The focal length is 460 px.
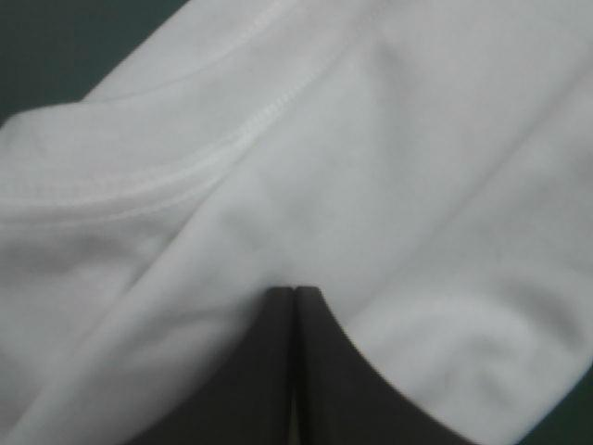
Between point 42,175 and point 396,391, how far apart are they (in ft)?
0.278

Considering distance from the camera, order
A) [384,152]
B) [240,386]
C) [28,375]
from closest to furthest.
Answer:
1. [240,386]
2. [28,375]
3. [384,152]

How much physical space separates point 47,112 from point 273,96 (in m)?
0.053

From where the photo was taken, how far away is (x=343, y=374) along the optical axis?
0.077 metres

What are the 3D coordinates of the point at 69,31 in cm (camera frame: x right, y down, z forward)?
(-5.3, -4.0, 11.0)

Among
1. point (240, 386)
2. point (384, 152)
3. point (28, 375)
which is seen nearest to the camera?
point (240, 386)

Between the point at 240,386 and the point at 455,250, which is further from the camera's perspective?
the point at 455,250

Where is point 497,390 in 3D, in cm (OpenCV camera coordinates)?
(6.4, 6.0, 14.6)

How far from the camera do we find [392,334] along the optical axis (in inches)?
5.30

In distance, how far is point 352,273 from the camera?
0.422 ft

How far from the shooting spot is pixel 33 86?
0.108 metres

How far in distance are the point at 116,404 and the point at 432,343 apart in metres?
0.089

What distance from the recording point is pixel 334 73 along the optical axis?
0.406 ft

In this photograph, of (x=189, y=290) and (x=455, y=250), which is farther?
(x=455, y=250)

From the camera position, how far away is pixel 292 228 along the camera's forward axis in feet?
0.398

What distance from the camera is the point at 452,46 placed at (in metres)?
0.138

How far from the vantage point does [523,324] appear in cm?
15.0

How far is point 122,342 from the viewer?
107mm

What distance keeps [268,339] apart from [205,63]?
2.70 inches

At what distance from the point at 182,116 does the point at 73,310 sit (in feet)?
0.170

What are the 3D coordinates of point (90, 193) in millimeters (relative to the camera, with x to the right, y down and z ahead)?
(-45, -1, 103)

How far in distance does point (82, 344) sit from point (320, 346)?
0.057m
